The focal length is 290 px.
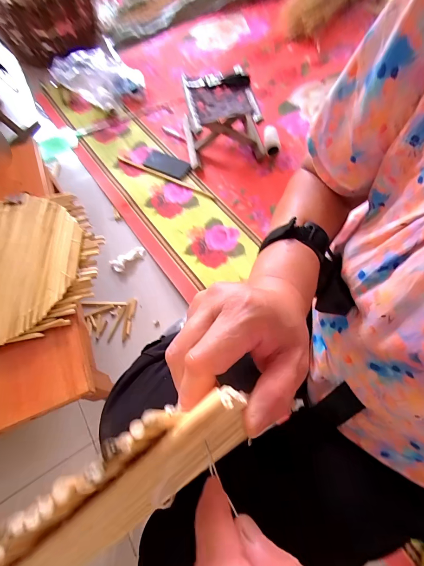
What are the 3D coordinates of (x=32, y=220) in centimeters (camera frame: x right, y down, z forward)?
(-39.7, -13.9, 64.4)

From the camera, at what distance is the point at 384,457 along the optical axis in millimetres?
315

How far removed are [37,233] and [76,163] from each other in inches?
20.82

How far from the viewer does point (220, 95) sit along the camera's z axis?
91.2 centimetres

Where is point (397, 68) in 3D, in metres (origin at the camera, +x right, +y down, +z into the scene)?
(0.125, -0.144, 0.196)

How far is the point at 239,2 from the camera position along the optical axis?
4.365 ft

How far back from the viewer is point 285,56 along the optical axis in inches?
48.48

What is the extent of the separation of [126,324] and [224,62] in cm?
134.0

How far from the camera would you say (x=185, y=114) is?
110.5cm

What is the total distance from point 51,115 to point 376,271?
1.52 meters

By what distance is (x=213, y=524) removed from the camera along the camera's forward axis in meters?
0.12

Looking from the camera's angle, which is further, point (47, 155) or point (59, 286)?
point (47, 155)

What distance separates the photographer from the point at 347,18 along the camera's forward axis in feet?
4.29

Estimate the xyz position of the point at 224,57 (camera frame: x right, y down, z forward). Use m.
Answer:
(0.060, -1.055, 1.365)

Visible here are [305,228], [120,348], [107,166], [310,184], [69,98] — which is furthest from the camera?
[69,98]

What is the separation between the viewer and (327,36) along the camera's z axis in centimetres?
125.6

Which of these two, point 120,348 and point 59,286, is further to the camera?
point 120,348

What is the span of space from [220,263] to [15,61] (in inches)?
54.85

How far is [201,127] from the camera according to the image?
2.840ft

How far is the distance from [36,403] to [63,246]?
30.4 cm

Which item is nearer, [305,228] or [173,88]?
[305,228]

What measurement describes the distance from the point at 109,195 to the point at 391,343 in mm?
958

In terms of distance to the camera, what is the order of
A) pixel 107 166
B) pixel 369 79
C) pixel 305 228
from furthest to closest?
pixel 107 166 > pixel 305 228 > pixel 369 79
